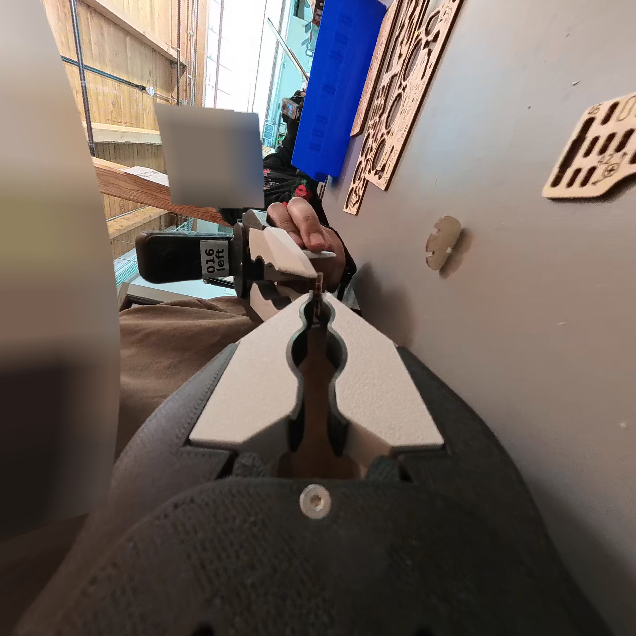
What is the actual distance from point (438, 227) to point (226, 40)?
718.3 cm

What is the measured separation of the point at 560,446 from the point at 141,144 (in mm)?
5901

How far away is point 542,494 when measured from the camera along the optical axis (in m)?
0.081

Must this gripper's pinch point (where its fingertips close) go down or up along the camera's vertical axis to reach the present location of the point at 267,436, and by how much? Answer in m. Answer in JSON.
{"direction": "down", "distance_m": 0.044}

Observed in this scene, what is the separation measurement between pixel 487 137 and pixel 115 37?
548.4 cm

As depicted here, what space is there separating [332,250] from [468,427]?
211 millimetres

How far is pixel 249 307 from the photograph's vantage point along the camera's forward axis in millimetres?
246

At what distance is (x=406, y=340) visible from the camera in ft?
0.573

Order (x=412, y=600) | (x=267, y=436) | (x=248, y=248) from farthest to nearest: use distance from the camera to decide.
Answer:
(x=248, y=248) > (x=267, y=436) > (x=412, y=600)

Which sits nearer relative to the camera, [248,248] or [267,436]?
[267,436]

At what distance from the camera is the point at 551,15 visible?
11.6 cm

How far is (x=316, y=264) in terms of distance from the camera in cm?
24.0

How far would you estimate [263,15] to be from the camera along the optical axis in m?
4.679

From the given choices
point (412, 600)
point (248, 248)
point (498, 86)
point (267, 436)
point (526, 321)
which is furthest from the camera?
point (248, 248)

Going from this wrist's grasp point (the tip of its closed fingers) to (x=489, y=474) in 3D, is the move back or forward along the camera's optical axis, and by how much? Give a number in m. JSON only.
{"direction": "back", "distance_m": 0.095}

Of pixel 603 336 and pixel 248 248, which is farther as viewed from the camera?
pixel 248 248

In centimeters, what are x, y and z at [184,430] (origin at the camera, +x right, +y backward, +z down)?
(-3.3, -6.6, 2.8)

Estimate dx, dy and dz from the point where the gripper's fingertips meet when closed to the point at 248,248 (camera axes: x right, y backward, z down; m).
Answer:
(-0.062, -0.083, -0.047)

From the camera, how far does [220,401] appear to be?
74mm

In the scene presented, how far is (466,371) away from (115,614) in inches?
5.00

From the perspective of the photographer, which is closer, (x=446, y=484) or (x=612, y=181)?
(x=446, y=484)

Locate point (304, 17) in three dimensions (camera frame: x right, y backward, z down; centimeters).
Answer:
(-22.6, -449.9, -507.4)

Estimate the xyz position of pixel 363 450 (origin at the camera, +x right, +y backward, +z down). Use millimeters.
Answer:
(12, -70, 35)

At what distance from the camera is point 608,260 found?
0.253 feet

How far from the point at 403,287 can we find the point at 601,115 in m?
0.120

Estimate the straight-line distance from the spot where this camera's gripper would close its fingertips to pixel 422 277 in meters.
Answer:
0.071

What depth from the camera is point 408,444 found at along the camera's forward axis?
0.064m
